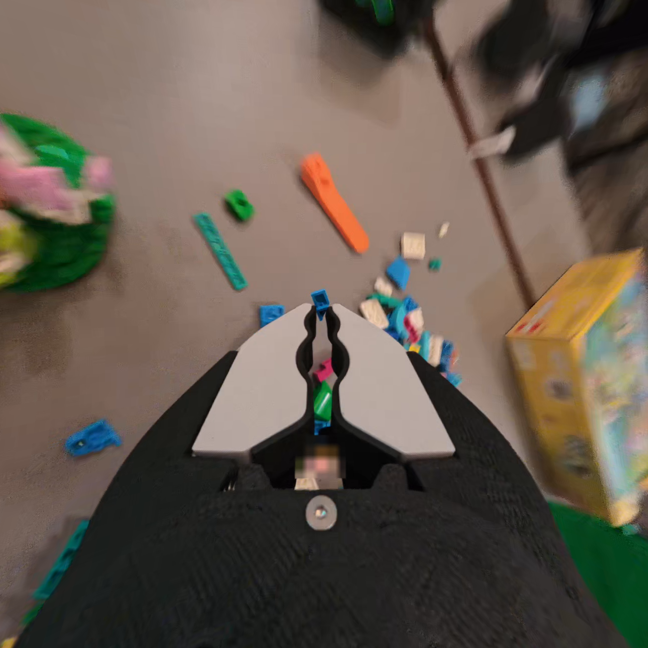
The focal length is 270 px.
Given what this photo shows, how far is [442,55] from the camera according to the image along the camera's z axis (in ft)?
0.832

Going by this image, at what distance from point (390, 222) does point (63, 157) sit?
204mm

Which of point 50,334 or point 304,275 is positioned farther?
point 304,275

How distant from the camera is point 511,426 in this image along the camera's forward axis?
0.319 metres

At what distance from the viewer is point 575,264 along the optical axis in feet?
1.242

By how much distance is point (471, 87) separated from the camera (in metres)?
0.275

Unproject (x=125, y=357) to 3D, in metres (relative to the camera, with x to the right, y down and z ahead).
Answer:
(-0.106, 0.018, 0.146)

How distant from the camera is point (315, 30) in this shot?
0.194 metres

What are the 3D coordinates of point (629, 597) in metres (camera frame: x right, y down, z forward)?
(0.207, 0.186, 0.184)

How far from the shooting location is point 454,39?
26.1 centimetres

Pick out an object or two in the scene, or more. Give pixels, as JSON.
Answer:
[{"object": "small blue brick", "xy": [320, 302]}]

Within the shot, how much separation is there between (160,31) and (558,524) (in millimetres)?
457

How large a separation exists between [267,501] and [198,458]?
0.072ft

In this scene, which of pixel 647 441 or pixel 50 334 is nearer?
pixel 50 334

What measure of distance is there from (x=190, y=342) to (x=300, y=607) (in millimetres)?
146

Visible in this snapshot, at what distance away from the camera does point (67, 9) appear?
0.133 meters

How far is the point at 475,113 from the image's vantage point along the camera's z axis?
0.279 metres

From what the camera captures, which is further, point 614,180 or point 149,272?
point 614,180
